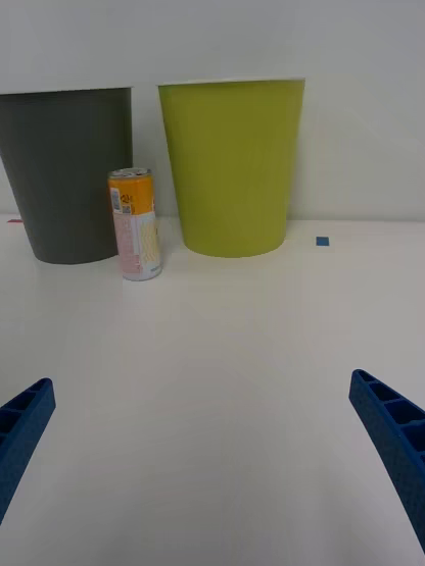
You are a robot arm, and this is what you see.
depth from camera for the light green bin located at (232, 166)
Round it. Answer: roughly 0.50 m
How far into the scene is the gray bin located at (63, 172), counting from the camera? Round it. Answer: roughly 0.50 m
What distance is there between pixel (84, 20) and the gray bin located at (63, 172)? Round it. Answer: roughly 0.30 m
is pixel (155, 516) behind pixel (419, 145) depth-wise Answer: no
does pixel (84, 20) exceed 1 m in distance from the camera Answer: no
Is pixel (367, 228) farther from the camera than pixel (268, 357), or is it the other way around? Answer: pixel (367, 228)
